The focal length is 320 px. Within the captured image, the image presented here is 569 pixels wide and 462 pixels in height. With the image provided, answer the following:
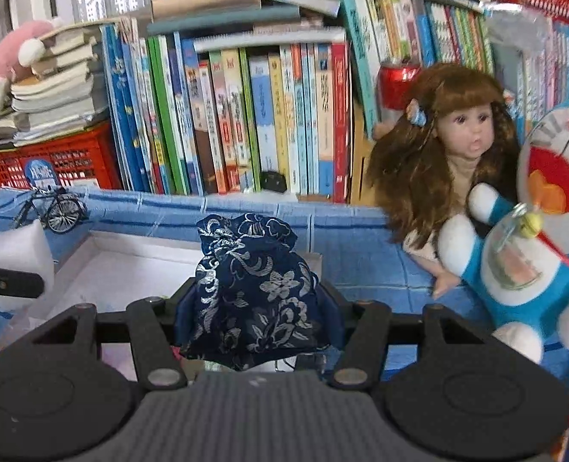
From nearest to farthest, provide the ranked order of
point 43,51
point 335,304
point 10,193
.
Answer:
point 335,304
point 43,51
point 10,193

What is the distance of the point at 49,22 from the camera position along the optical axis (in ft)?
1.23

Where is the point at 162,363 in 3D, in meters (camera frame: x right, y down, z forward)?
(-0.026, 0.029, 0.061)

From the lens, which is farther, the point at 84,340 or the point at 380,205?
the point at 380,205

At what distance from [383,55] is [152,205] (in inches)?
15.71

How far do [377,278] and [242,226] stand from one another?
22.4cm

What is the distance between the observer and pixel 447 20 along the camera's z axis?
0.33 m

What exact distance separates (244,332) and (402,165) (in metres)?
0.29

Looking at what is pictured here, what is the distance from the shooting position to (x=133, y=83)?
37.5cm

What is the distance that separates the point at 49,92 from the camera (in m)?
0.36

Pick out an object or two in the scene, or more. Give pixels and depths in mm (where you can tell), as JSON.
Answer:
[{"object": "dark blue floral pouch", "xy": [254, 291], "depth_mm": 123}, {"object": "Doraemon plush", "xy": [540, 227]}, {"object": "doll", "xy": [451, 159], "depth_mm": 305}]

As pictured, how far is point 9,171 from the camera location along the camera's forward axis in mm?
470

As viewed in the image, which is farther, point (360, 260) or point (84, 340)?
point (360, 260)

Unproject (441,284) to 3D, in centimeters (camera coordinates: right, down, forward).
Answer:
(16.5, 5.8, 30.4)

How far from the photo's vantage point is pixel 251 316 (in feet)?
0.39

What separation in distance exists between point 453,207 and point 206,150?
349 millimetres

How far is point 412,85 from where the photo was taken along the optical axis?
1.051ft

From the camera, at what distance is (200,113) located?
425 mm
